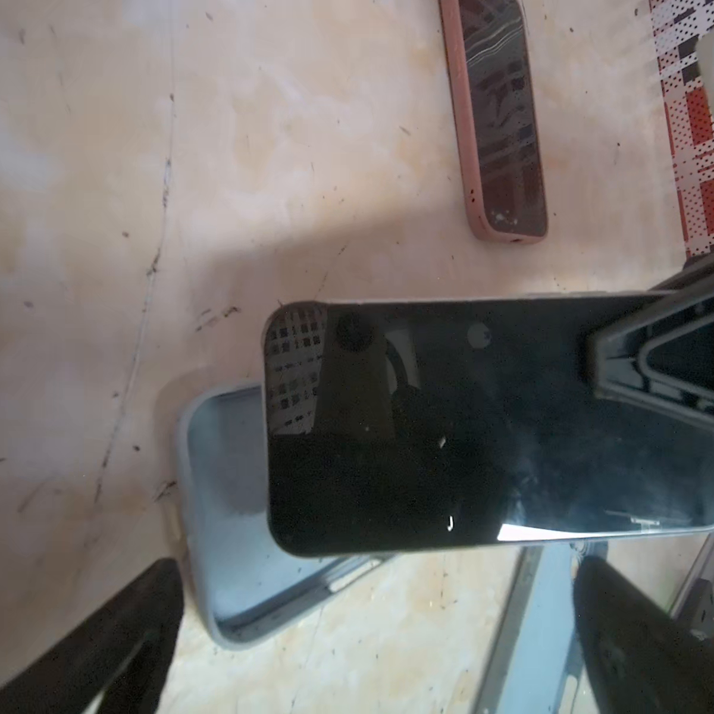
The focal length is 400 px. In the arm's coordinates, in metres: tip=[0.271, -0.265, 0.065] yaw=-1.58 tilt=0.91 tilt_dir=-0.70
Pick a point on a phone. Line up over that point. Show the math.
Phone: at (442, 435)
Going straight down, the gripper lands at: (318, 560)
Error right in the image ≈ 0.027 m
Error up in the image ≈ 0.032 m
Image right, in the arm's axes = (cos(yaw), sin(yaw)) = (cos(-1.58), sin(-1.58)) = (-0.009, -1.000)
Image up, in the arm's axes = (-sin(yaw), cos(yaw)) = (1.000, -0.009)
Move = error right × image right + error up × image up = 0.027 × (-0.009, -1.000) + 0.032 × (1.000, -0.009) = (0.032, -0.027) m
New position = tip + move = (0.271, -0.265) + (0.032, -0.027) = (0.303, -0.292) m
Distance to move = √(0.032² + (-0.027)²) = 0.042 m
Lined up before the move (within 0.02 m)? 0.042 ≥ 0.02, so no
